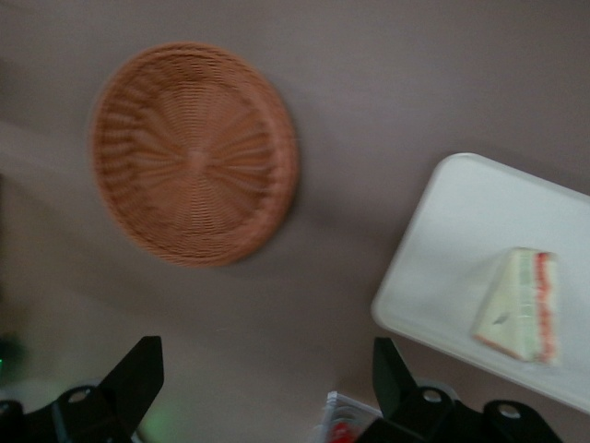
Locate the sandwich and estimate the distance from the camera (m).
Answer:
(522, 307), 0.481 m

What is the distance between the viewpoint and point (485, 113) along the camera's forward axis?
44.0 centimetres

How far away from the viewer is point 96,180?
503mm

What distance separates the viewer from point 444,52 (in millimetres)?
434

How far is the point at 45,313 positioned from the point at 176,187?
375 mm

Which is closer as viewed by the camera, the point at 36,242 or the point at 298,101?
the point at 298,101

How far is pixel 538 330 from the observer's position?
1.545ft

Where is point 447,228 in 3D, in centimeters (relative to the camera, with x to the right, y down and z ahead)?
(20.1, 0.3, 47.8)

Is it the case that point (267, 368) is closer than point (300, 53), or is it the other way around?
point (300, 53)

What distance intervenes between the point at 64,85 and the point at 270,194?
36.7cm

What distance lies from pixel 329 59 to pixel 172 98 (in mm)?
223

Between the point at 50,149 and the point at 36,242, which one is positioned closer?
the point at 50,149

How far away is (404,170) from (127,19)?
0.44m

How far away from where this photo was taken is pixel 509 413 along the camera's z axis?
93mm

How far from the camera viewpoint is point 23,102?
561mm

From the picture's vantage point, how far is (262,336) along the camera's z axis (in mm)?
573

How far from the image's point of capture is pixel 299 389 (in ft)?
1.91

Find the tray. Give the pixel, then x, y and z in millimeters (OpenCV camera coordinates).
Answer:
[453, 250], at (211, 33, 483)

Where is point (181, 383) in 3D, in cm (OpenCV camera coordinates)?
(-20.5, 27.6, 62.7)
